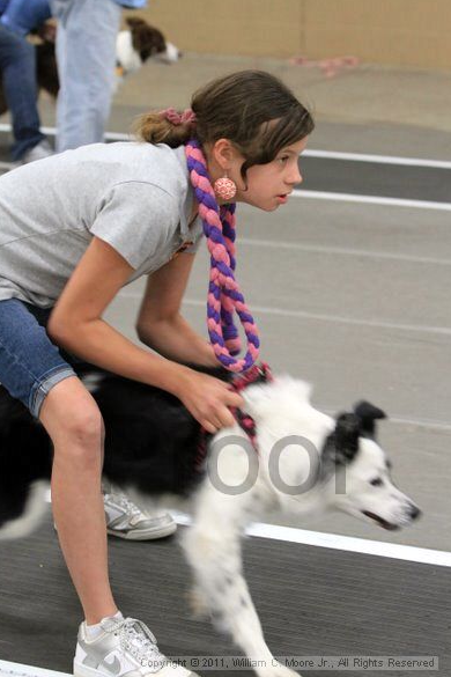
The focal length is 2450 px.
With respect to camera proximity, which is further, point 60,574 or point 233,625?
point 60,574

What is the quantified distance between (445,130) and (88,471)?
12.5 metres

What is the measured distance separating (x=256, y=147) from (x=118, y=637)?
123 centimetres

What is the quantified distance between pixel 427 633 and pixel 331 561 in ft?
2.70

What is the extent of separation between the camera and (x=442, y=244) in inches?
519

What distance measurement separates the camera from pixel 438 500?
811 centimetres

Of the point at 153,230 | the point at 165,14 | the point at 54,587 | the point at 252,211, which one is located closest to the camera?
the point at 153,230

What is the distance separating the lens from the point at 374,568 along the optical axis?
286 inches

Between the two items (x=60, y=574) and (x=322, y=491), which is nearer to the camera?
(x=322, y=491)

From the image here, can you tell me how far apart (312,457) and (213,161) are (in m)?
0.76

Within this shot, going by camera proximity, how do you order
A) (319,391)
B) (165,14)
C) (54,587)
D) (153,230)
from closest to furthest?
(153,230) → (54,587) → (319,391) → (165,14)

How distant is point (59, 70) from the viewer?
46.2ft

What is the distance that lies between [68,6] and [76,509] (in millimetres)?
7909

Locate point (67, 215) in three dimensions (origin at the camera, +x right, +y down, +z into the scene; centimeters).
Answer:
(-38, -29, 588)

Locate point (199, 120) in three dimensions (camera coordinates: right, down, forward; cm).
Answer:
(-6, -53, 600)

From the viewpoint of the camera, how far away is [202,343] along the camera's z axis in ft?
22.5

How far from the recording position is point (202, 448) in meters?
6.05

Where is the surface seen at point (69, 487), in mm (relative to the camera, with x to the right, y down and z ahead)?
(-367, 352, 5785)

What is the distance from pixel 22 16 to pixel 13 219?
9.82m

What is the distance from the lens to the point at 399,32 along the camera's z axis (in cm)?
2138

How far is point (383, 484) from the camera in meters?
6.05

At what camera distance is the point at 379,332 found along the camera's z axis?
1098 cm

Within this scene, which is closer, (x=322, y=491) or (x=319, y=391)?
(x=322, y=491)
